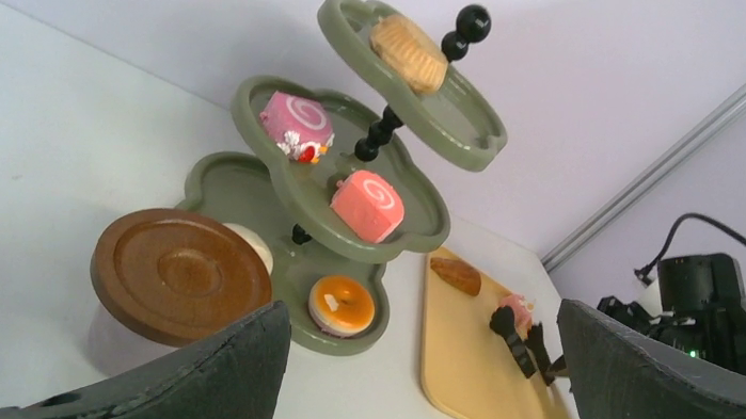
[request] Let's figure out how wide the orange donut is. Measure in inches.
[reply] 2.7
[request] The orange donut or the pink cake at (x=368, y=207): which one is nearer the camera?
[reply] pink cake
